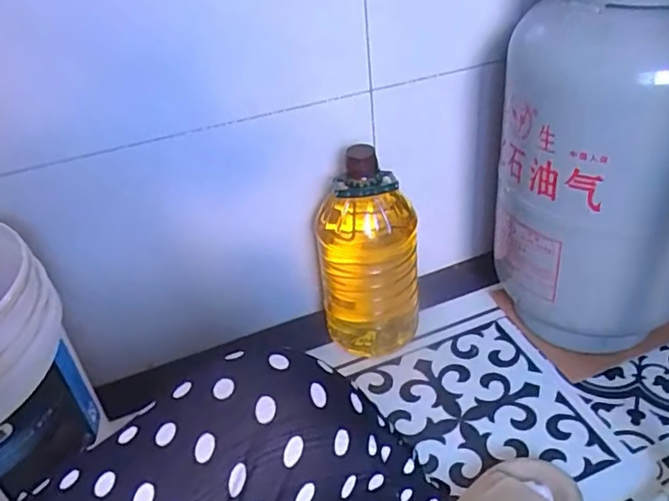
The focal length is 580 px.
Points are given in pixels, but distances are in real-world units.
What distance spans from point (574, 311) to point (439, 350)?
23.2cm

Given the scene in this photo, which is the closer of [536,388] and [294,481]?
[294,481]

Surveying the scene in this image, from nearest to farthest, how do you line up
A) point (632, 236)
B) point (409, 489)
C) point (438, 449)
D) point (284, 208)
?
point (409, 489), point (632, 236), point (438, 449), point (284, 208)

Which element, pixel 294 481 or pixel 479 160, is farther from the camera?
pixel 479 160

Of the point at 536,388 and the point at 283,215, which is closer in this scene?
the point at 536,388

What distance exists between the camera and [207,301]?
1063mm

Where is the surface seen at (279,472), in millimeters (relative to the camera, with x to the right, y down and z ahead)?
(-31, 129, 337)

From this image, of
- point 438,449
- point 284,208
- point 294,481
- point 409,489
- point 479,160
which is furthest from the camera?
point 479,160

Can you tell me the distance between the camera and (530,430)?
0.817 metres

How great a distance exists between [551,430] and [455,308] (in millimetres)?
292

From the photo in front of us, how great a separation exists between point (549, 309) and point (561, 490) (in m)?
0.268

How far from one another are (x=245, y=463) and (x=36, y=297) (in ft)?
1.303

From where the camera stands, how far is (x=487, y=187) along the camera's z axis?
119.2cm

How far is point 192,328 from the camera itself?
1.085m

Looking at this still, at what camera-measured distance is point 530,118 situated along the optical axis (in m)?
0.712

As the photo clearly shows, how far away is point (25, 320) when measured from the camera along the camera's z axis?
610 mm

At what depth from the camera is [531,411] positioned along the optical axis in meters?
0.840

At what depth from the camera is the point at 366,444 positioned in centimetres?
37.9

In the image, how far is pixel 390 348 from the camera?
0.969m

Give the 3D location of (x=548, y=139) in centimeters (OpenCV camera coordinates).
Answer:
(26.4, -13.7, 69.9)

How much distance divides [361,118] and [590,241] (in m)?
0.380

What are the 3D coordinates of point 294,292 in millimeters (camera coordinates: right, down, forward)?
(-72, 75, 1046)

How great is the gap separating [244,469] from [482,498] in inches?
17.81
